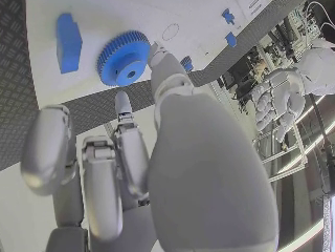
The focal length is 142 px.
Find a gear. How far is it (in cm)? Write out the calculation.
Location: (123, 57)
Edge pixels: (102, 81), (146, 37)
Apparent span = √((146 - 102)² + (81 - 37)²) = 62 px
Real span ≈ 5.7 cm
Distance from the camera = focal length · real span / apparent span = 142 · 5.7 / 62 = 13.1 cm
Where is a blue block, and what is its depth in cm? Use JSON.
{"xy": [68, 42], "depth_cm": 6.5}
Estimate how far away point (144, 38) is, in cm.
13.8
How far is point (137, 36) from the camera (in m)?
0.13
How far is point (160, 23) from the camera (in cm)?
14.0
